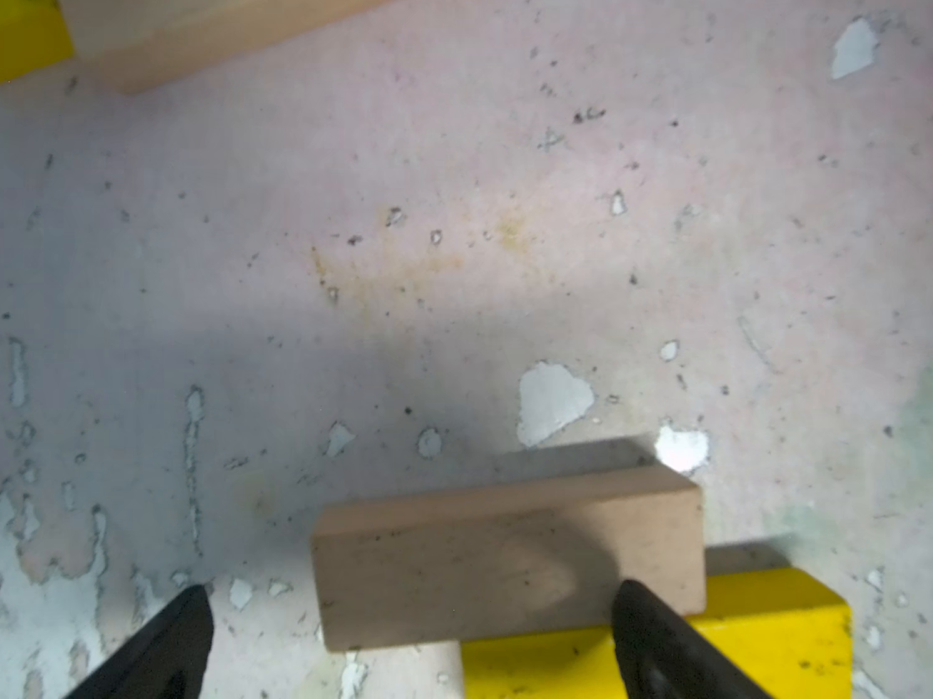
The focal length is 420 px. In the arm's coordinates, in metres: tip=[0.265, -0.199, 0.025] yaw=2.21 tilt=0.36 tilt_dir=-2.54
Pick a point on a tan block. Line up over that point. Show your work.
Tan block: pixel (501, 553)
Spot straight below the gripper: (411, 582)
Error right in the picture ≈ 0.021 m
Error up in the picture ≈ 0.006 m
Picture right, in the arm's axes = (cos(yaw), sin(yaw)) = (cos(2.21), sin(2.21)) = (-0.597, 0.803)
Picture up, in the arm's axes = (-sin(yaw), cos(yaw)) = (-0.803, -0.597)
Move = error right × picture right + error up × picture up = 0.021 × (-0.597, 0.803) + 0.006 × (-0.803, -0.597) = (-0.017, 0.013) m
Goal = tip + move = (0.265, -0.199) + (-0.017, 0.013) = (0.248, -0.186) m
Length of the move = √((-0.017)² + 0.013²) = 0.021 m
Already lined up (within 0.02 m)? 0.021 ≥ 0.02, so no
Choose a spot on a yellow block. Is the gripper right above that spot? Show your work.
Yellow block: pixel (767, 619)
Spot straight below the gripper: (411, 582)
Error right in the picture ≈ 0.083 m
Error up in the picture ≈ -0.008 m
Picture right, in the arm's axes = (cos(yaw), sin(yaw)) = (cos(2.21), sin(2.21)) = (-0.597, 0.803)
Picture up, in the arm's axes = (-sin(yaw), cos(yaw)) = (-0.803, -0.597)
Move = error right × picture right + error up × picture up = 0.083 × (-0.597, 0.803) + (-0.008) × (-0.803, -0.597) = (-0.043, 0.071) m
Goal = tip + move = (0.265, -0.199) + (-0.043, 0.071) = (0.222, -0.128) m
Length of the move = √((-0.043)² + 0.071²) = 0.083 m
Lined up (within 0.02 m)? 0.083 ≥ 0.02, so no
